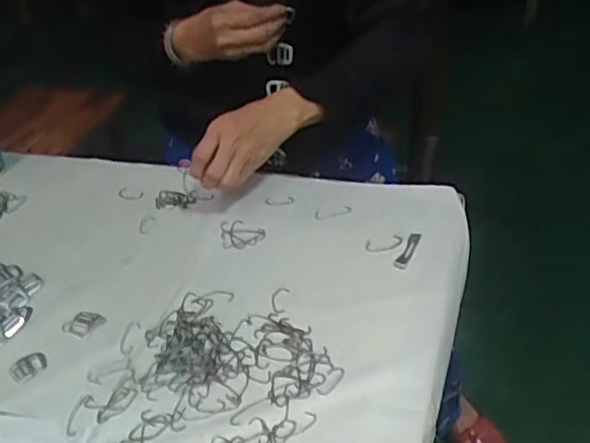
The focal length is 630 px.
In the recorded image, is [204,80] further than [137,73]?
No

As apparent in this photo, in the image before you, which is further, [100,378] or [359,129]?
[359,129]

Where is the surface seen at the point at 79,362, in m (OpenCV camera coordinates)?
(-0.198, 0.129, 0.571)

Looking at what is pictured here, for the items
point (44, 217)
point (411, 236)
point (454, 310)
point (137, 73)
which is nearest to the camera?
point (454, 310)

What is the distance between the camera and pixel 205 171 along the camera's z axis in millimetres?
671

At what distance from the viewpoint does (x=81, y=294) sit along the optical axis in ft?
2.130

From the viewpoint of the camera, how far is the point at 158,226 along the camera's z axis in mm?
727

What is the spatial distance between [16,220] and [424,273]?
486mm

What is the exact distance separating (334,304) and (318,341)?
0.051 metres

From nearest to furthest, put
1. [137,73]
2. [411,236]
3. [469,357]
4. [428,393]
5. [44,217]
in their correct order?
1. [428,393]
2. [411,236]
3. [44,217]
4. [137,73]
5. [469,357]

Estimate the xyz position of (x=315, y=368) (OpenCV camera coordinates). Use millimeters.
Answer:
(18, 126, 547)

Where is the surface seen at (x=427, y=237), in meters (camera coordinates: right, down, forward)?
(0.139, 0.016, 0.673)

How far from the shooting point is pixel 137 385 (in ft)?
1.791

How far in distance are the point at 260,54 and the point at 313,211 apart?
18.9 centimetres

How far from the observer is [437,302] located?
610 millimetres

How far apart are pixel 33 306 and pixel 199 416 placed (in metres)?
0.235

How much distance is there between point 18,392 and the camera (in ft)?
1.803

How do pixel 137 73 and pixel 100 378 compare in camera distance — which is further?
pixel 137 73

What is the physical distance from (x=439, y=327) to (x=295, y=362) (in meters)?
0.136

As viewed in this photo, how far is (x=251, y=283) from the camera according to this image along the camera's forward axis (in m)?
0.642

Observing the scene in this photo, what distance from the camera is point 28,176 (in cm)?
82.1

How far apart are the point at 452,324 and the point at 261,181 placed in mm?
298

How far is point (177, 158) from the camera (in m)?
0.991
